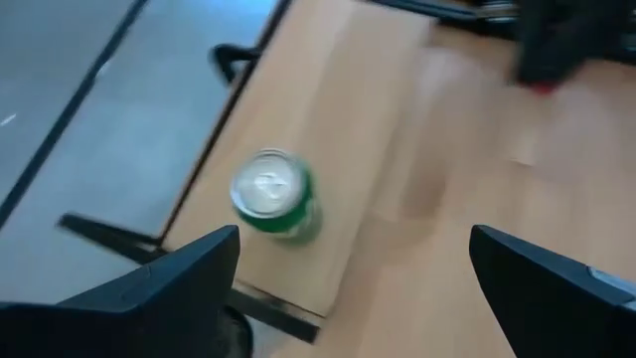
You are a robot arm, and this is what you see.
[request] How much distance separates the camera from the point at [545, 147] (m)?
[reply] 0.40m
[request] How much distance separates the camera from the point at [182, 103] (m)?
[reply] 1.44m
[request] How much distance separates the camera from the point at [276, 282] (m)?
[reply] 0.33m
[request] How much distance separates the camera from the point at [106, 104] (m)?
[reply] 1.49m
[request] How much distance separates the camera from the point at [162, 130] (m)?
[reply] 1.39m
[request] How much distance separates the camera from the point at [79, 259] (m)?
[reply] 1.22m
